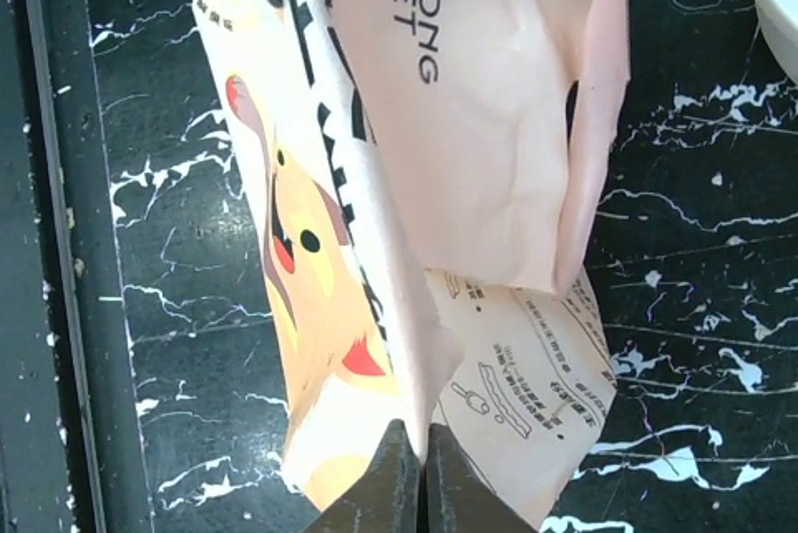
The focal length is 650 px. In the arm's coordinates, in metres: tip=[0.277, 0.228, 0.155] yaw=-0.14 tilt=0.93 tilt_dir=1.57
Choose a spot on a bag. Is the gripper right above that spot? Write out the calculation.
Bag: pixel (490, 201)
Spot straight below the gripper: (489, 416)
Error right in the picture: about 0.012 m
Error up in the picture: about 0.064 m
Picture right, in the arm's axes = (cos(yaw), sin(yaw)) = (cos(-0.14), sin(-0.14)) = (0.990, -0.140)
Picture up, in the arm's axes = (-sin(yaw), cos(yaw)) = (0.140, 0.990)
Move = error right * picture right + error up * picture up = 0.012 * (0.990, -0.140) + 0.064 * (0.140, 0.990) = (0.021, 0.062) m
New position = tip + move = (0.277, 0.228) + (0.021, 0.062) = (0.298, 0.290) m
Distance to move = sqrt(0.021^2 + 0.062^2) = 0.065 m
Lined up (within 0.02 m)? 0.065 >= 0.02, so no
